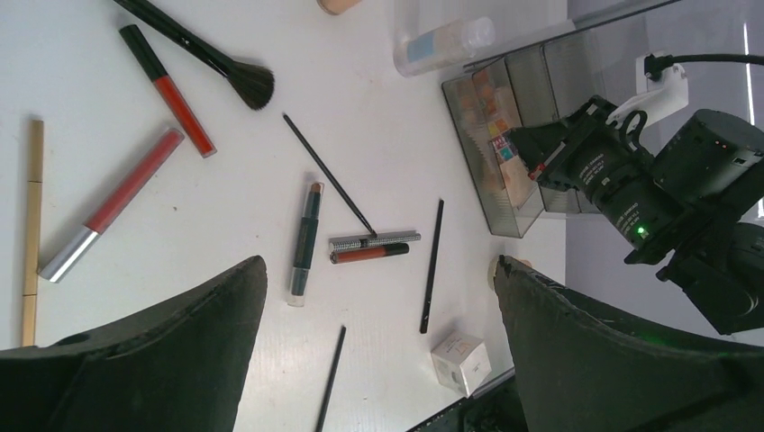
- the brush at <250, 76> left/right of gripper: Left.
- the thin gold pencil fingertip range: 256 mm.
